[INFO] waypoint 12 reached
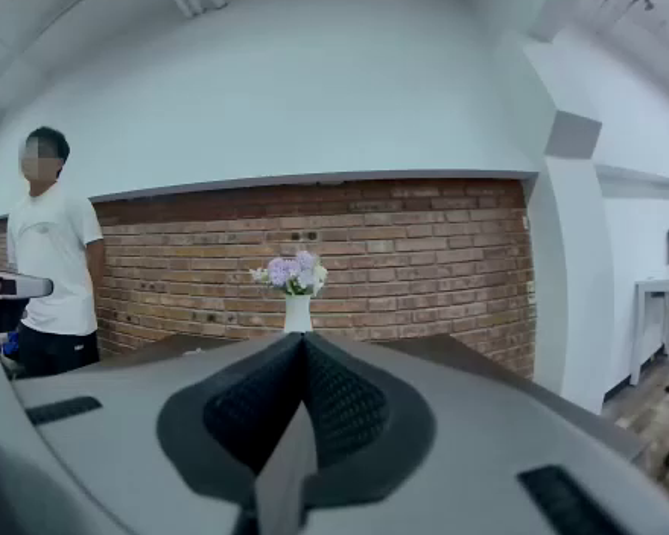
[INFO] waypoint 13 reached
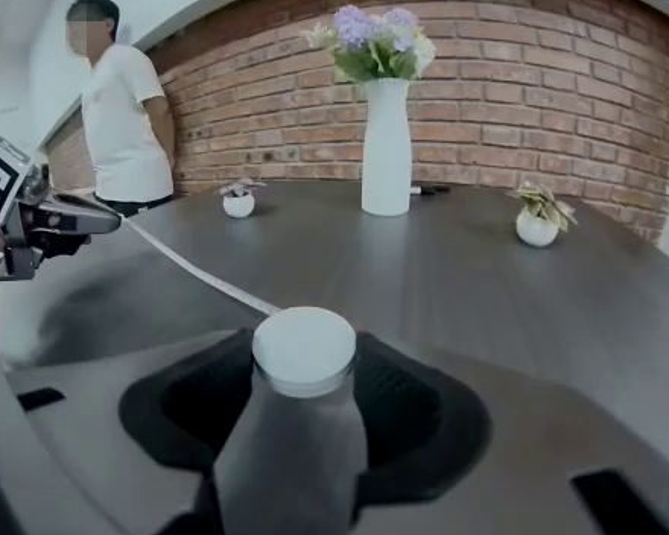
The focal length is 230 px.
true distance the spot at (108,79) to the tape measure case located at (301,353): 110.3 cm
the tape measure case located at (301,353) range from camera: 10.0 cm
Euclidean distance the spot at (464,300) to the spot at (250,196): 38.4 cm
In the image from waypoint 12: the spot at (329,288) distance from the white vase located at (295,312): 30.7 cm
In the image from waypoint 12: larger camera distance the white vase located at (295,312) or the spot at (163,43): the spot at (163,43)
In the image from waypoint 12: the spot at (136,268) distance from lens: 93.0 cm
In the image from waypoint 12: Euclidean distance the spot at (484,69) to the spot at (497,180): 58.7 cm
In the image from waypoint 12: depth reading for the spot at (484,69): 81.1 cm
